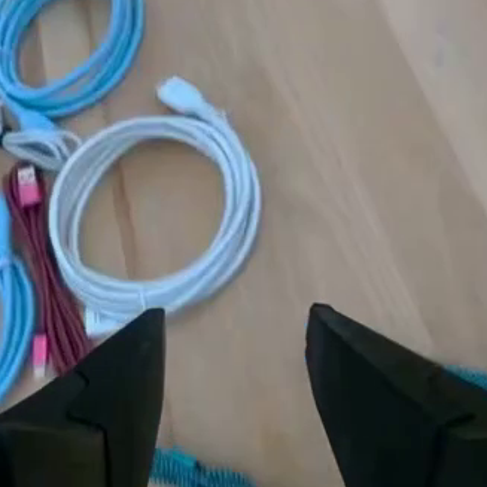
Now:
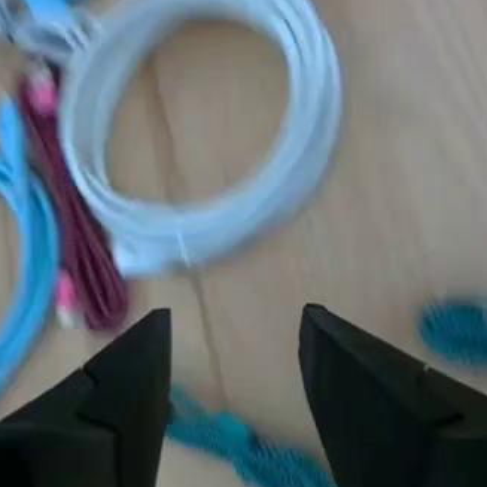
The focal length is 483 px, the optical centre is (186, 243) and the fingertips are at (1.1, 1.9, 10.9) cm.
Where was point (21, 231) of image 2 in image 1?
[3, 300]
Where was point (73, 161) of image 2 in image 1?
[57, 242]
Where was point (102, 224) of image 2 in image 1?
[74, 293]
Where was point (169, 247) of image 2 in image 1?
[132, 311]
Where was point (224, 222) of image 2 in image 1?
[176, 291]
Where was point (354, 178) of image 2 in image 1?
[271, 259]
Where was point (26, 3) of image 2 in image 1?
[15, 118]
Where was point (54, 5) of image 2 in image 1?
[39, 121]
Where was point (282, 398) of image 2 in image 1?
[219, 436]
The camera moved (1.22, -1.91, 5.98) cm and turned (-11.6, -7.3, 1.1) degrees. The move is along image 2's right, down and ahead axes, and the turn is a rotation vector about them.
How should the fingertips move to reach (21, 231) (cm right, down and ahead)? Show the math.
Same point in image 1: (3, 300)
Lens distortion: small
Without the rotation = (3, 300) rotated by (11.6, 7.3, -1.1) degrees = (71, 204)
Disparity in x = 71 - 21 = 50 px
Pixels from centre = 71 - 186 = -115 px
Depth = (focal length × move right - pixels from centre × move ahead) / disparity = (483 × 1.22 - (-115) × 5.98) / 50 = (589.26 - (-687.7)) / 50 = 1276.96 / 50 = 25.5 cm
Right of the camera = (x - centre x) × depth / focal length = (21 - 186) × 25.5 / 483 = -8.7 cm
Down from the camera = (y - centre y) × depth / focal length = (231 - 243) × 25.5 / 483 = -0.6 cm
Offset = (right, down, depth) - fingertips = (-8.7, -0.6, 25.5) - (1.1, 1.9, 10.9) = (-9.8, -2.5, 14.6) cm
Between the fingers? no
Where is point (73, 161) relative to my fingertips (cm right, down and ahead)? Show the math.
Same point in image 1: (57, 242)
Lens distortion: small
Without the rotation = (57, 242) rotated by (11.6, 7.3, -1.1) degrees = (118, 146)
Disparity in x = 118 - 73 = 45 px
Pixels from centre = 118 - 186 = -68 px
Depth = (focal length × move right - pixels from centre × move ahead) / disparity = (483 × 1.22 - (-68) × 5.98) / 45 = (589.26 - (-406.64)) / 45 = 995.9 / 45 = 22.1 cm
Right of the camera = (x - centre x) × depth / focal length = (73 - 186) × 22.1 / 483 = -5.2 cm
Down from the camera = (y - centre y) × depth / focal length = (161 - 243) × 22.1 / 483 = -3.8 cm
Offset = (right, down, depth) - fingertips = (-5.2, -3.8, 22.1) - (1.1, 1.9, 10.9) = (-6.3, -5.7, 11.2) cm
Between the fingers? no
